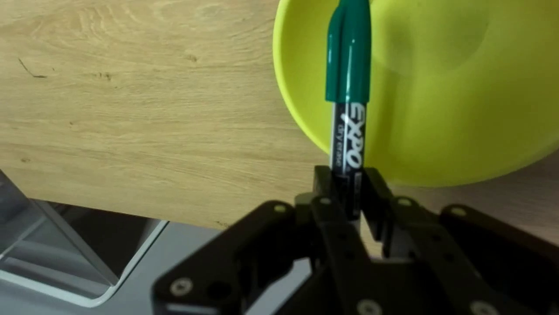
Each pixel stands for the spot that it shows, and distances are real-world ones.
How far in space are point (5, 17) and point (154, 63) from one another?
0.185 meters

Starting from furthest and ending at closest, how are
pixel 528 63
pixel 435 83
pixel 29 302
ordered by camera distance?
pixel 29 302, pixel 435 83, pixel 528 63

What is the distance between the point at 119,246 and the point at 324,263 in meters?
1.149

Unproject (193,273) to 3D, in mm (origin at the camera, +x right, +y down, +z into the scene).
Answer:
(-24, 31, 88)

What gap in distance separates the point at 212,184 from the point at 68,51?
0.721 ft

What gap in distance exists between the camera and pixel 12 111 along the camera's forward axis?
471 mm

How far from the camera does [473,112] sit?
0.704 feet

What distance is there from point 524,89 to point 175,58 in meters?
0.283

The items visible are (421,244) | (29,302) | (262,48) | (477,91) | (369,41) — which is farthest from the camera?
(29,302)

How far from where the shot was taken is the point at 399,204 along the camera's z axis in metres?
0.125

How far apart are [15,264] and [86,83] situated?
1070 mm

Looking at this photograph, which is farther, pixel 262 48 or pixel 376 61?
pixel 262 48

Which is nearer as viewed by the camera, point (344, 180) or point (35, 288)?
point (344, 180)

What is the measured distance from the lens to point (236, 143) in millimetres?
359

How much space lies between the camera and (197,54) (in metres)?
0.301

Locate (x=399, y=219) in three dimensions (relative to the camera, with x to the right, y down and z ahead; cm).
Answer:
(4.2, 2.2, 11.5)

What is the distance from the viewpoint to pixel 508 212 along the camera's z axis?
11.91 inches

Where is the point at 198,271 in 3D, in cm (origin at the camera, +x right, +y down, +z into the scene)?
(-2.3, 3.1, 8.8)

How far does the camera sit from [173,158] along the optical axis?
1.363ft

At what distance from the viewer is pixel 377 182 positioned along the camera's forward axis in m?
0.147

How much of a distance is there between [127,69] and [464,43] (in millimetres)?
315

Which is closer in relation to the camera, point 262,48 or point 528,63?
point 528,63

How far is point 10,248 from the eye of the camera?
1162 mm
